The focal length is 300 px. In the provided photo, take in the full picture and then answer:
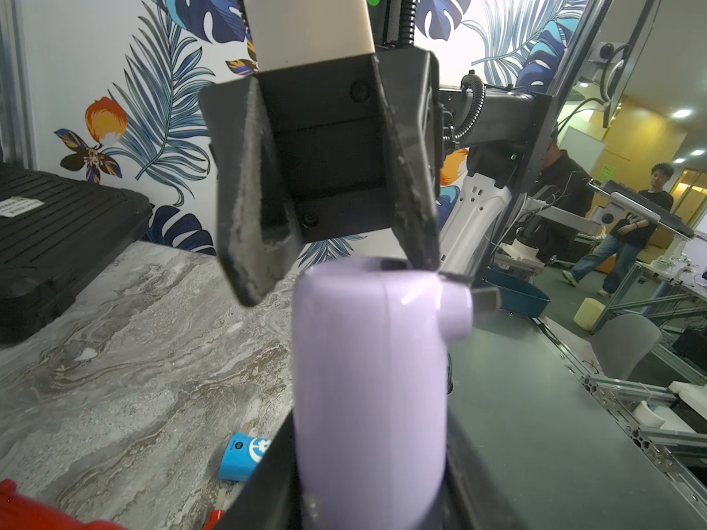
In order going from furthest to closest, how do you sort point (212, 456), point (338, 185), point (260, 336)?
point (260, 336) → point (212, 456) → point (338, 185)

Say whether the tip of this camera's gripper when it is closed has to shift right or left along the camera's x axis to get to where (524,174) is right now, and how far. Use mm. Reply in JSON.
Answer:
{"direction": "right", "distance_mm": 231}

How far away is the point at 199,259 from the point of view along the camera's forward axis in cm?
65.3

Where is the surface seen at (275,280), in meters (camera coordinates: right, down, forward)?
(-0.023, 0.004, 0.092)

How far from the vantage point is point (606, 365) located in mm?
977

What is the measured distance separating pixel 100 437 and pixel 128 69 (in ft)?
1.898

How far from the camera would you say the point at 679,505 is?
1.469ft

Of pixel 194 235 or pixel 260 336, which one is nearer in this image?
pixel 260 336

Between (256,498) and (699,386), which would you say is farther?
(699,386)

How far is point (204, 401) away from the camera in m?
0.396

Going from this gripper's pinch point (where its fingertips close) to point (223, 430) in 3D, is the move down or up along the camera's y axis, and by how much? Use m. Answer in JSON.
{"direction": "down", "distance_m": 0.137}

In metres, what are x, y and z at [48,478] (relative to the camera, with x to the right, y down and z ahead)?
(-0.272, 0.178, 0.295)

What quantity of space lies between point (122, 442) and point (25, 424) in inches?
3.47

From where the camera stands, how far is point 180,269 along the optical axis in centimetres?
60.3

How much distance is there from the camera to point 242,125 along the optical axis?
3.74 inches

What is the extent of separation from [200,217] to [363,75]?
2.192 feet

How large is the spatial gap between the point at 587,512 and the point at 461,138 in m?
0.499

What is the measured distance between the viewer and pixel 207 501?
31.2cm

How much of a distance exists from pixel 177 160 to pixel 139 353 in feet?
1.271

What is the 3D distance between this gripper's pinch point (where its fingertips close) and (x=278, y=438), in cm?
3.1

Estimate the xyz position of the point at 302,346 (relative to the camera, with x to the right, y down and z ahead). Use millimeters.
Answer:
(-11, 17, 68)

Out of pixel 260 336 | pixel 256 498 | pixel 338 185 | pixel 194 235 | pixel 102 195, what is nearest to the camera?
pixel 256 498

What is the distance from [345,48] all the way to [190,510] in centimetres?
38.2

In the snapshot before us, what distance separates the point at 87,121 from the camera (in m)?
0.597

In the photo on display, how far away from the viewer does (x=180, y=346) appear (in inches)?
17.88

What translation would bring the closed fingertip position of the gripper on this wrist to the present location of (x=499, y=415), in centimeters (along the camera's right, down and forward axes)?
(24.2, 19.3, 40.1)

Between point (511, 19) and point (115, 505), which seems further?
point (511, 19)
